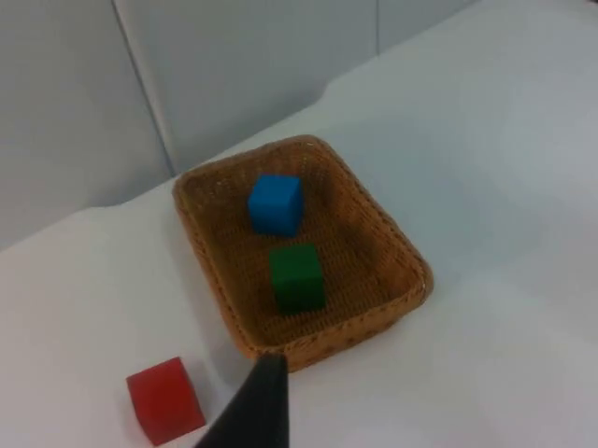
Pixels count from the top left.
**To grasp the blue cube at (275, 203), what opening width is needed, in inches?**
approximately 2.6 inches

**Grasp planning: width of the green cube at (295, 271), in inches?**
approximately 1.9 inches

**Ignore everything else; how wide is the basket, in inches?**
approximately 7.6 inches

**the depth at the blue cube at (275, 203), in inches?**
approximately 24.8 inches

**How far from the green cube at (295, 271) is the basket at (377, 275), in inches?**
approximately 3.9 inches

